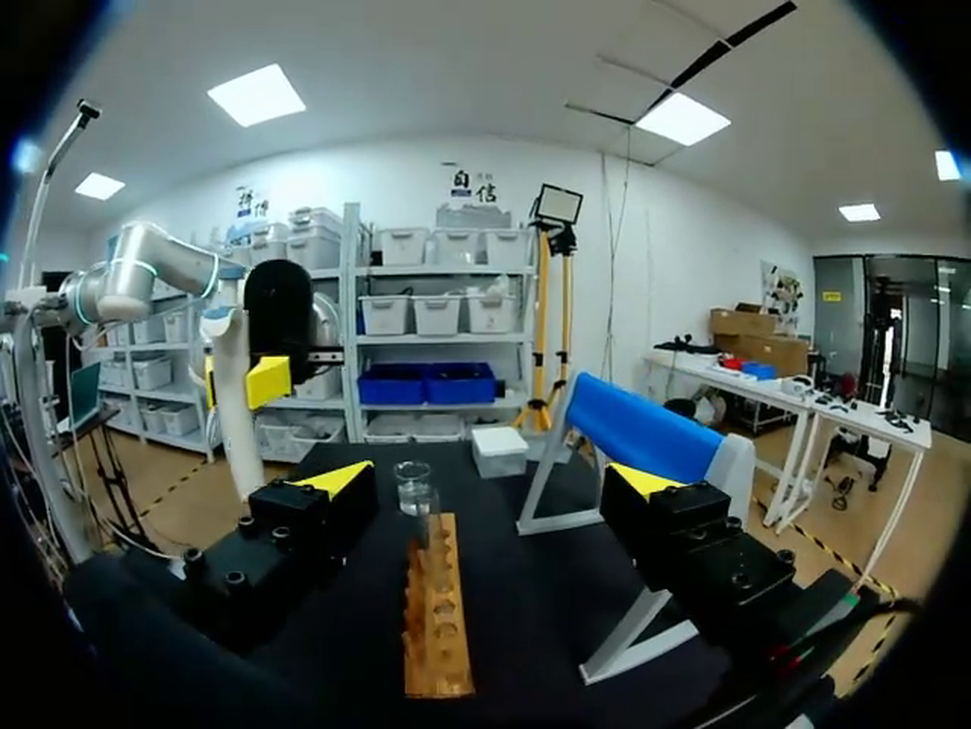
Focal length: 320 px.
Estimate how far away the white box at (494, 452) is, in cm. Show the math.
Actual size ≈ 11.1 cm
Opposite edges: (474, 454), (527, 449)
Size in the image = √((527 - 474)² + (454 - 449)²) = 53 px
Distance = focal length × actual size / size in the image = 320 × 11.1 / 53 = 67.0 cm
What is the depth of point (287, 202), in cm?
208.4
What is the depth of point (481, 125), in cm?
211.4
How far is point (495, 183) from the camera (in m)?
2.346
